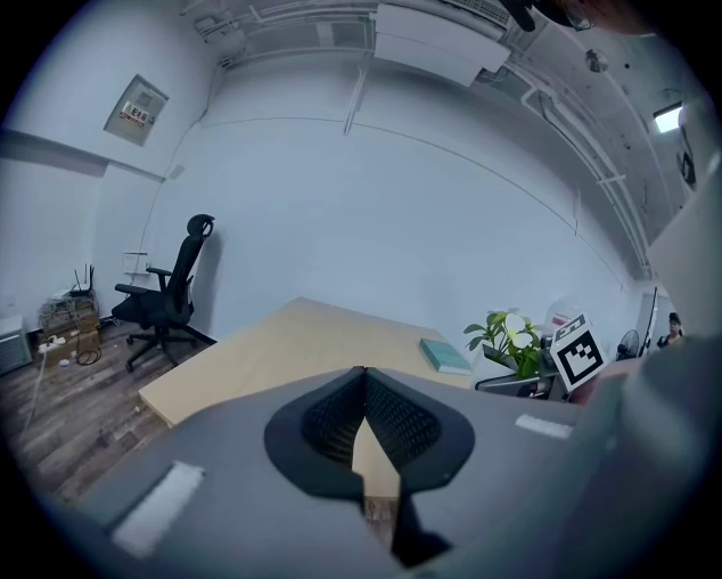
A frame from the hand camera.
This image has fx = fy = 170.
<question>What's the z-distance of pixel (361, 229) from the camera?</question>
<answer>1.089 meters, roughly.</answer>
<question>Need depth of pixel (272, 202) from the camera.</question>
<answer>Pixel (272, 202) sits about 1.070 meters away.</answer>
<question>What's the z-distance of pixel (264, 223) from the camera?</question>
<answer>1.094 meters from the camera.</answer>
<question>Pixel (325, 319) and pixel (357, 308): which of them is farther from the lens?</question>
<answer>Pixel (357, 308), by depth.</answer>
<question>From where this photo was taken, how far away is pixel (450, 382)?</question>
<answer>Looks like 0.527 meters.</answer>
<question>Depth reading at pixel (428, 146)?</question>
<answer>About 0.990 meters from the camera.</answer>
<question>what is distance between pixel (428, 146) and pixel (357, 308)</question>
<answer>Roughly 1.294 meters in a straight line.</answer>
